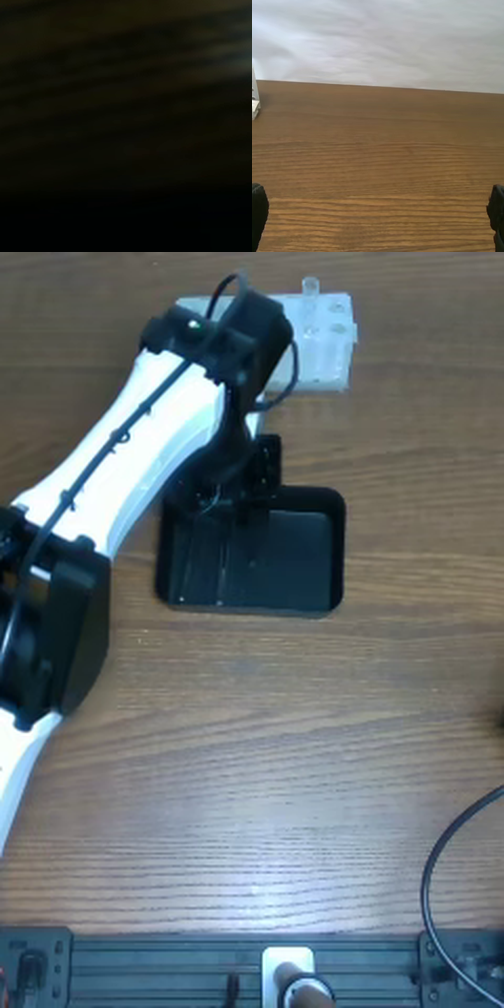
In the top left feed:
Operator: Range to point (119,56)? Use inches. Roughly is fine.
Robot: It's about 4 in away.
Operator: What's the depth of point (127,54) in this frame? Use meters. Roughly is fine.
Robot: It's 0.09 m away.
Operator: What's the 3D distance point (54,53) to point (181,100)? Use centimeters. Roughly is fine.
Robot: Approximately 3 cm.
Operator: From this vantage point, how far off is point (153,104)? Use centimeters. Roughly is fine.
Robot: About 9 cm from the camera.
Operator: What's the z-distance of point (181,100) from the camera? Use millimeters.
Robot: Maybe 92 mm.
